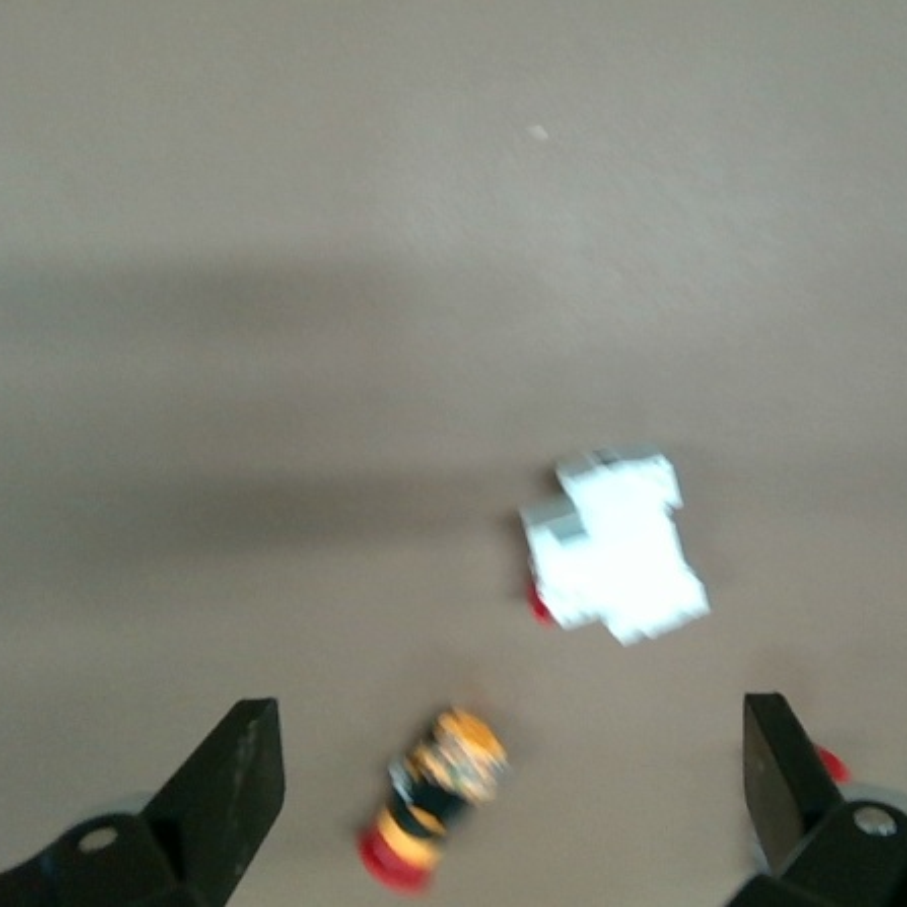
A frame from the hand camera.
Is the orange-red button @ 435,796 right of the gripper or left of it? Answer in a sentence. In the photo, the orange-red button @ 435,796 is found to the left of the gripper.
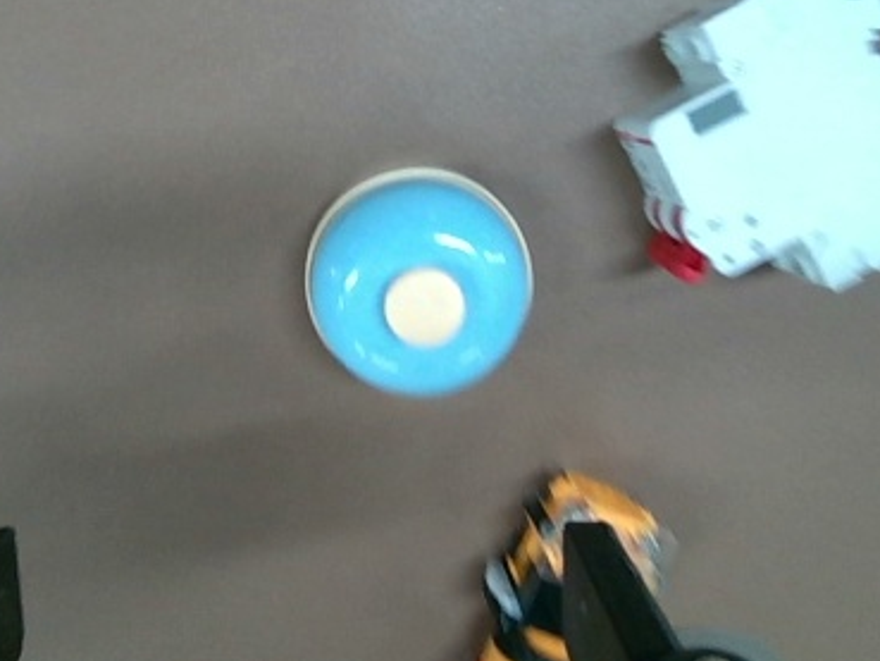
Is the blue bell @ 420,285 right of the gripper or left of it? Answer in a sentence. In the photo, the blue bell @ 420,285 is found to the right of the gripper.
